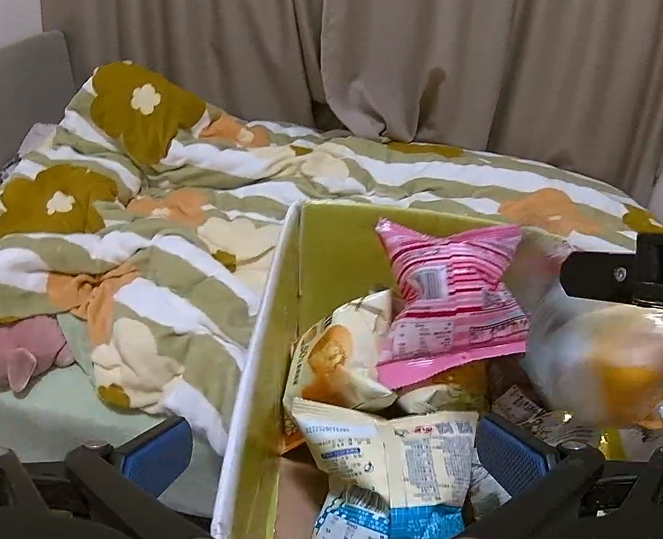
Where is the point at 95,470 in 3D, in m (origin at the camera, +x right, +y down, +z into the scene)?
(-0.050, 0.041, 0.079)

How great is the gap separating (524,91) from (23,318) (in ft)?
4.848

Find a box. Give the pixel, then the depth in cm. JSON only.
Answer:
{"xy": [251, 381], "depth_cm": 21.2}

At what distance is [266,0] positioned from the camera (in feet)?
3.825

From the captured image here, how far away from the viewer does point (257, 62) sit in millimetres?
1312

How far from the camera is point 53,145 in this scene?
95.9 cm

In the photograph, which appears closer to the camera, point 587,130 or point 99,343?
point 99,343

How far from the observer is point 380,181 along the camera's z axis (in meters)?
1.107

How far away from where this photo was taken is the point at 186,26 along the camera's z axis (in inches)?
48.17

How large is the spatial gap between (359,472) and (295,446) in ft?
0.284

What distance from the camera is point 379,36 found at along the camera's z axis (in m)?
1.187

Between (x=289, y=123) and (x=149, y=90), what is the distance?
0.540 meters

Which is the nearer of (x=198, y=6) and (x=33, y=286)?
(x=33, y=286)

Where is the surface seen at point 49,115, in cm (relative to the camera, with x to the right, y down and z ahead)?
(-85.5, -49.4, 113.4)

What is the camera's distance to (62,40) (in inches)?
45.42

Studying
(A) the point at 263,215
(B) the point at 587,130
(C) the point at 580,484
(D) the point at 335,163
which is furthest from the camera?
(B) the point at 587,130

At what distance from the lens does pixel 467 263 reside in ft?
0.926

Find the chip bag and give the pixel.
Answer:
[602,363]

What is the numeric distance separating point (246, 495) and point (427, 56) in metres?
1.281
